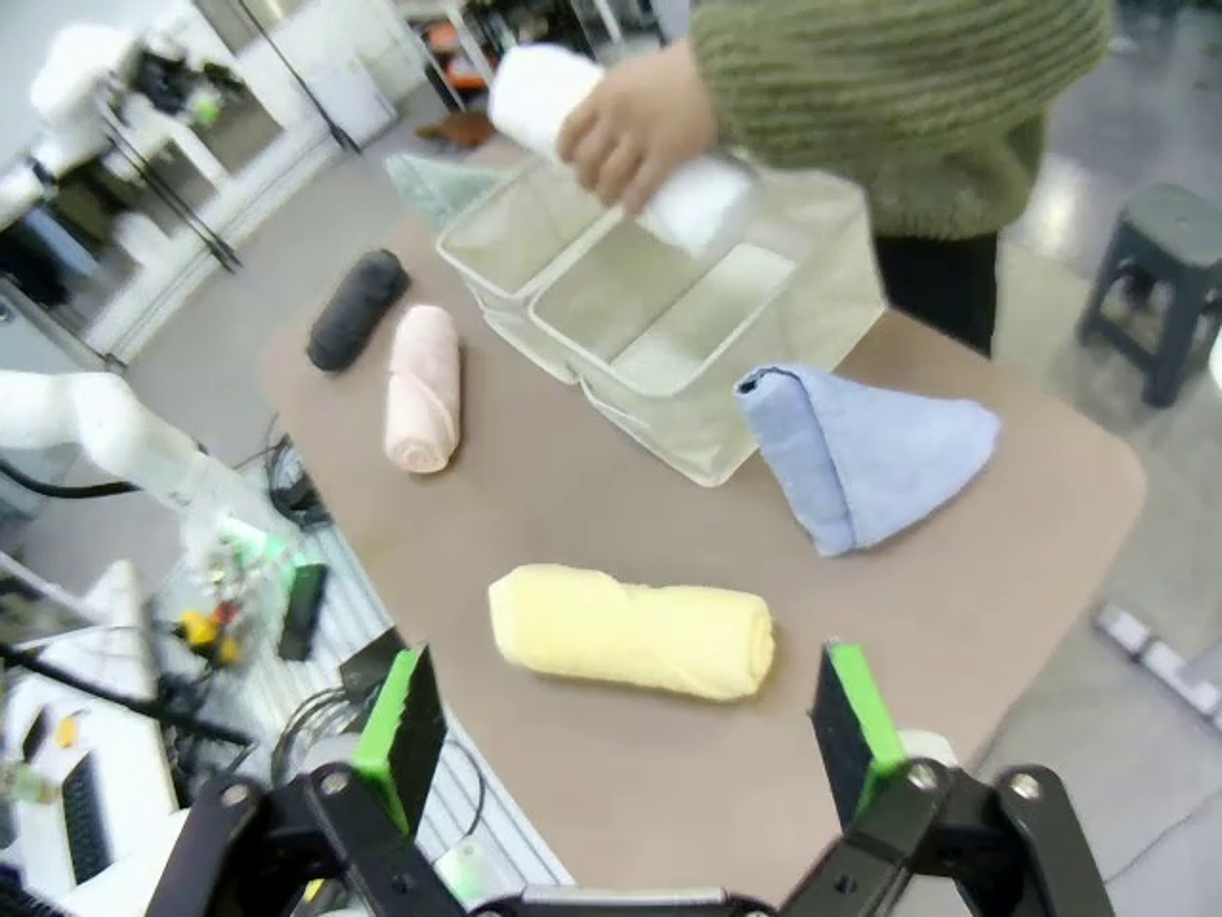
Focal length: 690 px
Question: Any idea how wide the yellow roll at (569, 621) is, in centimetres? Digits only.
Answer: 7.6

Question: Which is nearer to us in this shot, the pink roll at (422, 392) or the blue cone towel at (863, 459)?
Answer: blue cone towel

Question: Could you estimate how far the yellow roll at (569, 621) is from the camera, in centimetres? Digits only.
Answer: 54.0

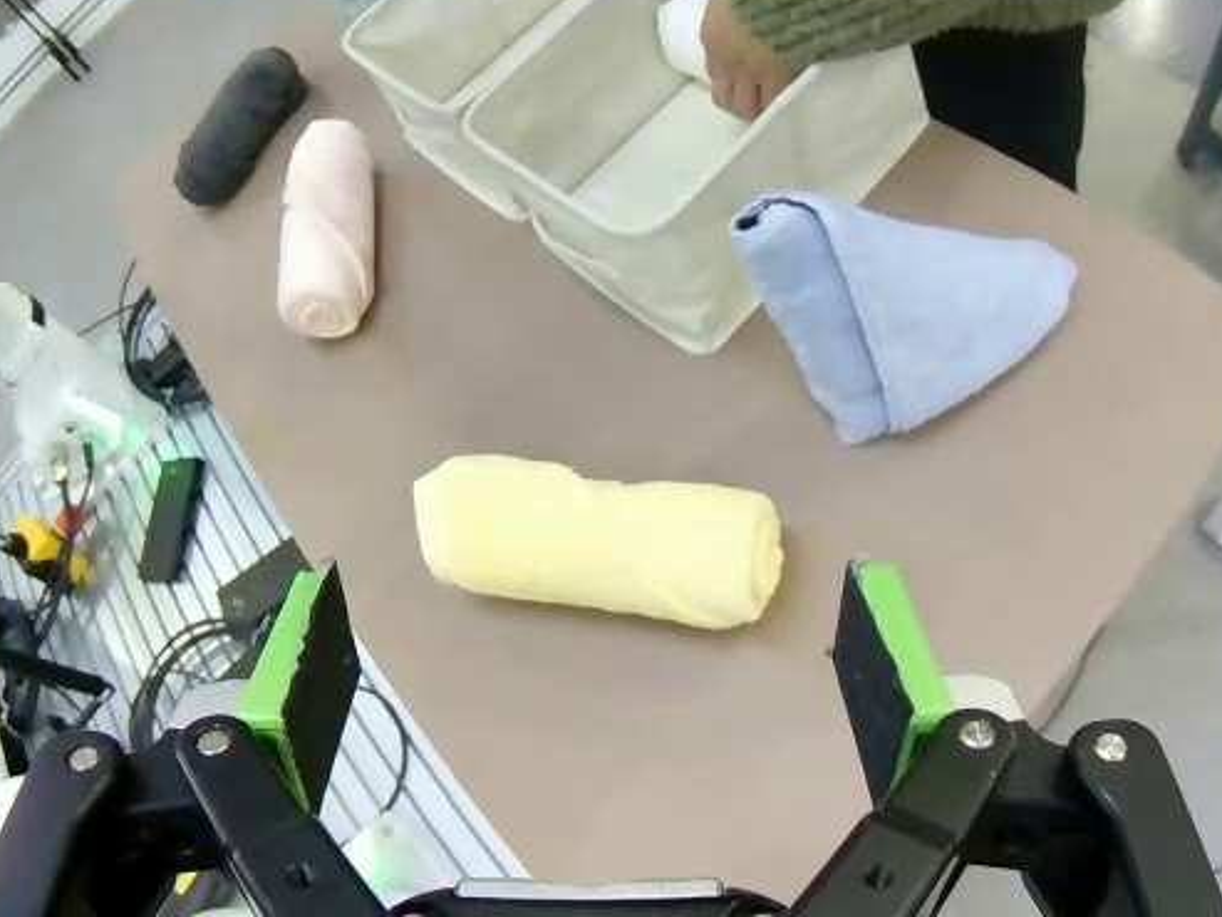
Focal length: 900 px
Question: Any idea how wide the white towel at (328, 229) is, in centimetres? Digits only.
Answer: 8.2

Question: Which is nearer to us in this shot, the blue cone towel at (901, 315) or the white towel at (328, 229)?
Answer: blue cone towel

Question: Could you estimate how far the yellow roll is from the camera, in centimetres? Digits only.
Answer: 54.2

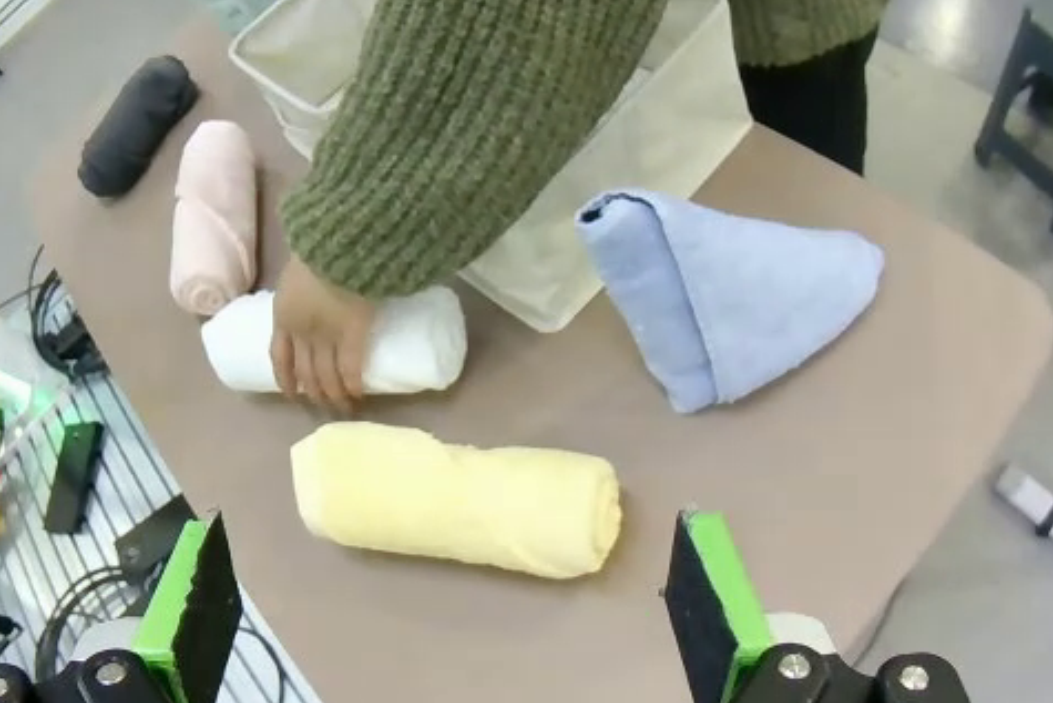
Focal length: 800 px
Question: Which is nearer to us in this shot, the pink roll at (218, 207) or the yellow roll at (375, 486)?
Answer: yellow roll

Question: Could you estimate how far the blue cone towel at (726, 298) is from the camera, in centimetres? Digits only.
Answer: 48.2

